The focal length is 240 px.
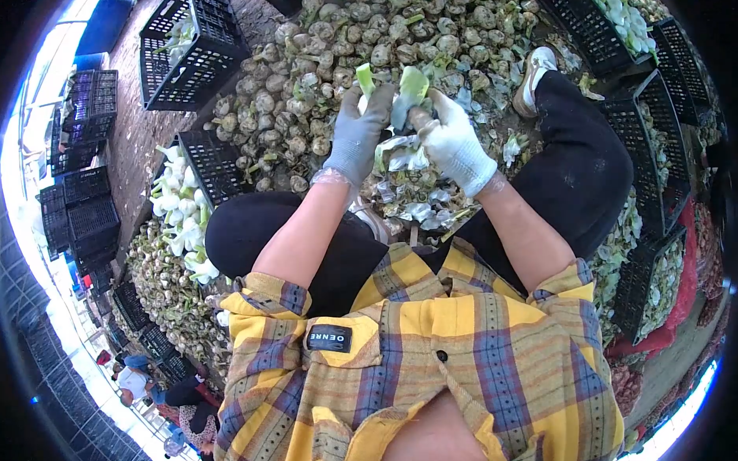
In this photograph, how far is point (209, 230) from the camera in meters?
0.295

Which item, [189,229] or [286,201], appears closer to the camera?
[286,201]

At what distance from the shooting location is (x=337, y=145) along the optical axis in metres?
0.275

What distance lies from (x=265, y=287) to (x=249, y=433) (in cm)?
16.5

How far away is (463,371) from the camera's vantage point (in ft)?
0.564

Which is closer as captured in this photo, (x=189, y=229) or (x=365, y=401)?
(x=365, y=401)

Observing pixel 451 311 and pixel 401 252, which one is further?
pixel 401 252

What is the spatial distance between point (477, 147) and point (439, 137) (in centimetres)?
4.6

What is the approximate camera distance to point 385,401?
0.554 ft

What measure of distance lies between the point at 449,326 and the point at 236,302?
230 millimetres

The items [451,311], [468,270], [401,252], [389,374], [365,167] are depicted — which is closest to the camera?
[389,374]

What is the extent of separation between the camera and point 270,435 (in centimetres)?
13.3

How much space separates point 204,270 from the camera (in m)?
0.604

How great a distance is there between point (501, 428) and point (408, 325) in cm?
13.6

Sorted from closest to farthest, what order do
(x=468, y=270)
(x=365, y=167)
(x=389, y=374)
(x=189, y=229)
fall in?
(x=389, y=374) → (x=365, y=167) → (x=468, y=270) → (x=189, y=229)

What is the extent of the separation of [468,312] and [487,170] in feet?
0.495

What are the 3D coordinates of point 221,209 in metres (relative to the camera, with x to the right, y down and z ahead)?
(-0.207, -0.029, 0.295)

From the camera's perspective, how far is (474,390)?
0.155 metres

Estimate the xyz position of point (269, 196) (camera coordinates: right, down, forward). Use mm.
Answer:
(-132, -45, 301)

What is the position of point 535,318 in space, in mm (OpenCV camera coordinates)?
(163, 86, 186)

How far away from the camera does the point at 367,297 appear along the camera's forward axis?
0.346 meters

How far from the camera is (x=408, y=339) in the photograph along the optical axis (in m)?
0.211

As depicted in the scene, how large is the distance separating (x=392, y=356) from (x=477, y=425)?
0.102m
